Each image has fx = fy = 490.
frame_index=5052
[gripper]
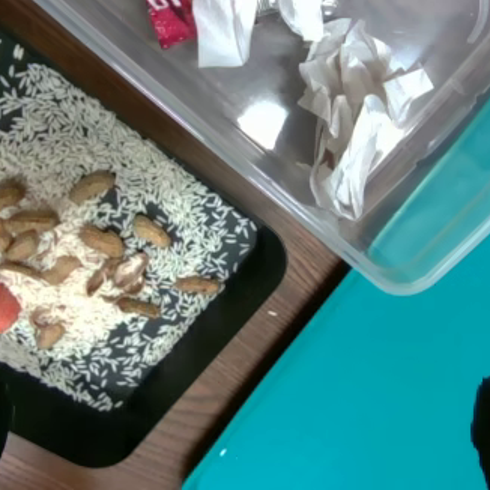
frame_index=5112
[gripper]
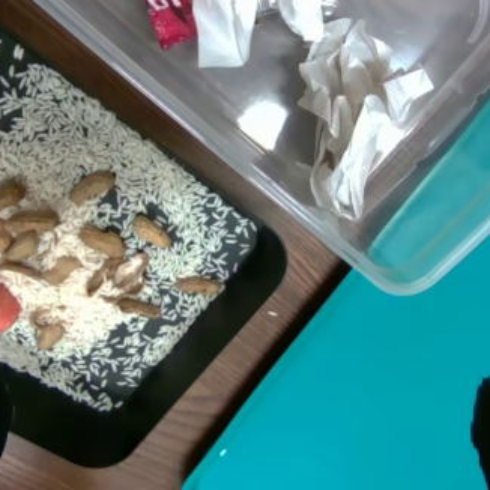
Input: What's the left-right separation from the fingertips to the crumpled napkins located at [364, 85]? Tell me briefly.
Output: 5.8 centimetres right, roughly.
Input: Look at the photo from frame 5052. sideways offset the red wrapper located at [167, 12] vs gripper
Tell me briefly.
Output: Close to 3.5 centimetres left.
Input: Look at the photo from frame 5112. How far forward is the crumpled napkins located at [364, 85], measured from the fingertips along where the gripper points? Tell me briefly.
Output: 16.7 centimetres or so.
